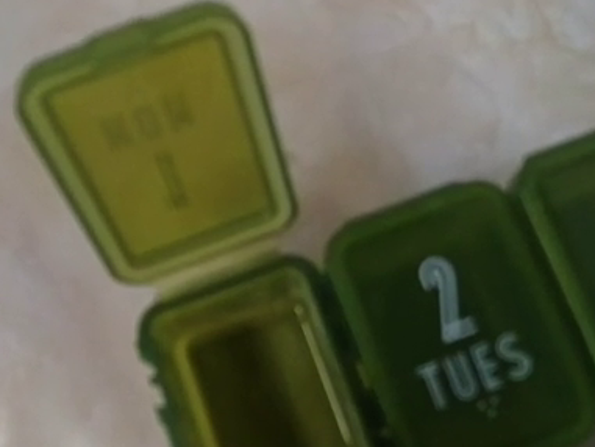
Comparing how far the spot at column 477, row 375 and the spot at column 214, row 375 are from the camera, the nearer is the spot at column 477, row 375.
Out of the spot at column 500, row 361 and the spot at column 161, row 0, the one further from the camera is the spot at column 161, row 0.
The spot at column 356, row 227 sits 0.114m from the camera.
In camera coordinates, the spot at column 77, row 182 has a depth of 0.098m.
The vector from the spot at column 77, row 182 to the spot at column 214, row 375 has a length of 0.046m.
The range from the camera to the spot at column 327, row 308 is 0.113m.
